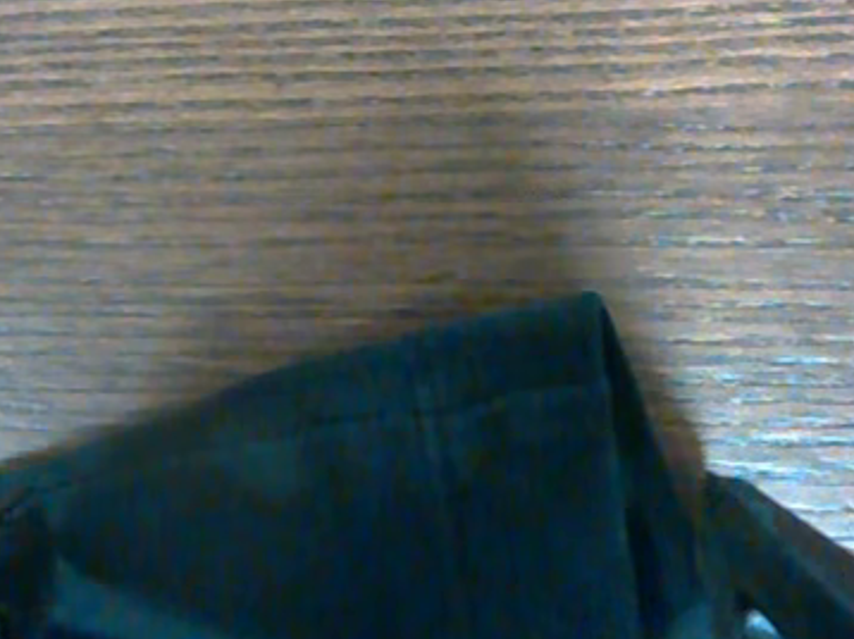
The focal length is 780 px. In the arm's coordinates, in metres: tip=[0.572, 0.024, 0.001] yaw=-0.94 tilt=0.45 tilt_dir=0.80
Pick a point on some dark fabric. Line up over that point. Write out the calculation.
Dark fabric: at (397, 516)
Spot straight below the gripper: (349, 512)
Error right in the image ≈ 0.007 m
Error up in the image ≈ 0.000 m
Image right, in the arm's axes = (cos(yaw), sin(yaw)) = (cos(-0.94), sin(-0.94)) = (0.590, -0.808)
Image up, in the arm's axes = (-sin(yaw), cos(yaw)) = (0.808, 0.590)
Move = error right × image right + error up × image up = 0.007 × (0.590, -0.808) + 0.000 × (0.808, 0.590) = (0.004, -0.006) m
New position = tip + move = (0.572, 0.024) + (0.004, -0.006) = (0.576, 0.018) m
Distance to move = √(0.004² + (-0.006)²) = 0.007 m
Already lined up (within 0.02 m)? 0.007 < 0.02, so yes
